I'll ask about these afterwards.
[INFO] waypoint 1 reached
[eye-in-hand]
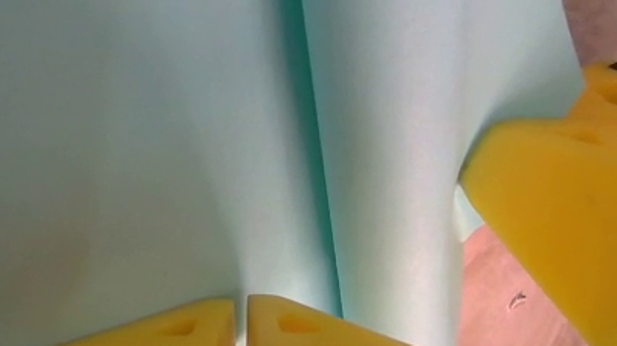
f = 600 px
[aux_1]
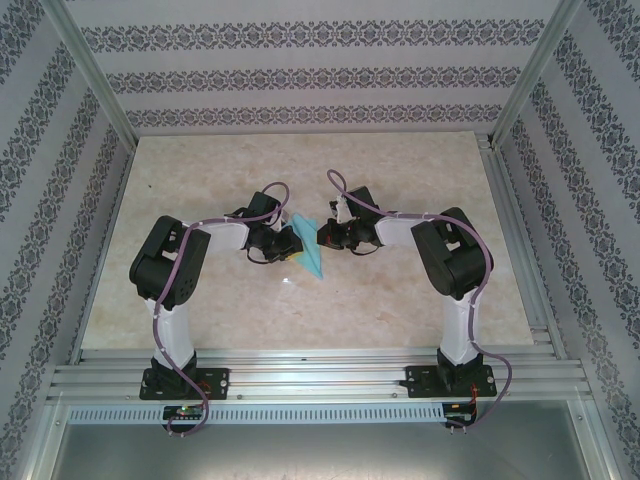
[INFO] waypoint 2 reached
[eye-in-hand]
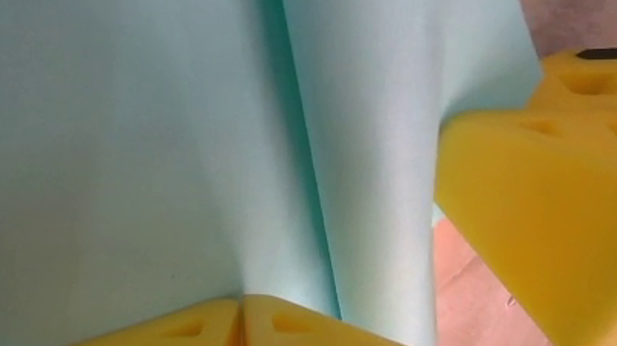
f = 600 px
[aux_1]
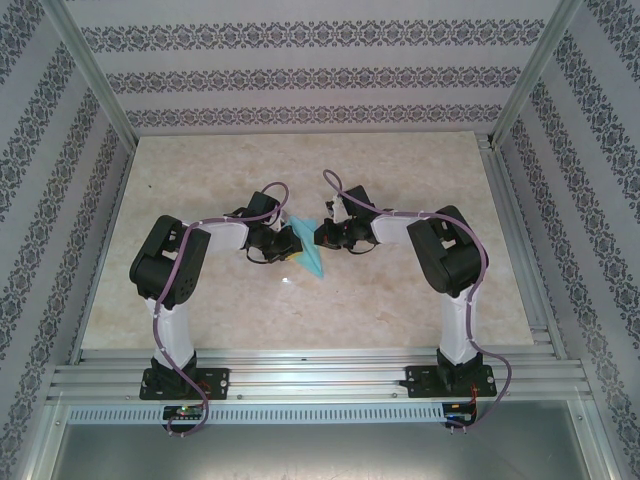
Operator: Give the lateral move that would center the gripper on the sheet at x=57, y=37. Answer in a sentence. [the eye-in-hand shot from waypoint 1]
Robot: The horizontal offset in the image from the tool tip to the sheet at x=57, y=37 is 1.7 cm to the left.
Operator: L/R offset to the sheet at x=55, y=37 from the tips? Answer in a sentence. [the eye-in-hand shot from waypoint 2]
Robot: The lateral offset of the sheet at x=55, y=37 from the gripper fingertips is 1.7 cm to the left.
